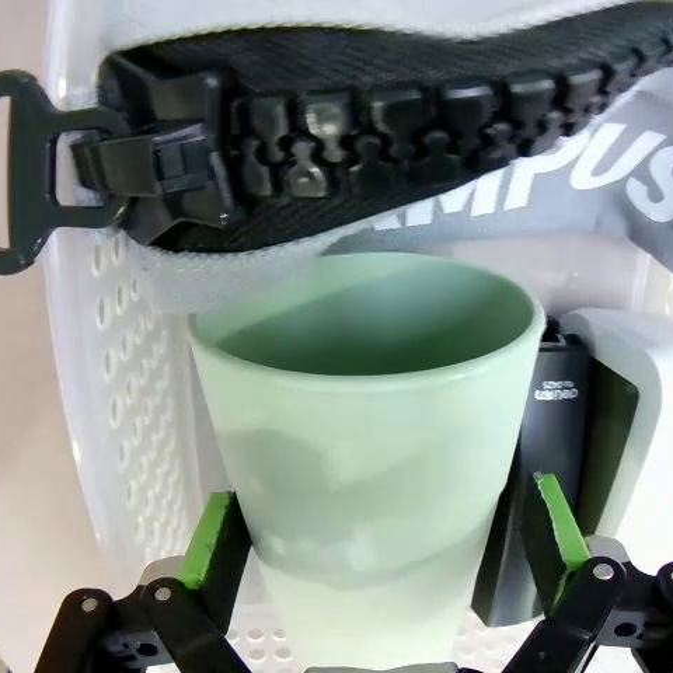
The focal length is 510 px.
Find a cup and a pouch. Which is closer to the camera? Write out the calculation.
Cup: pixel (372, 422), depth ≈ 8.7 cm
Pouch: pixel (624, 175), depth ≈ 14.1 cm
Compare the depths: 8.7 < 14.1
Answer: cup
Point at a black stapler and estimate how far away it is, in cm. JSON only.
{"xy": [567, 422], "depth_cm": 16.1}
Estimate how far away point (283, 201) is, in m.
0.070
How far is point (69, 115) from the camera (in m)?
0.075
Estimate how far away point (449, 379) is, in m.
0.085
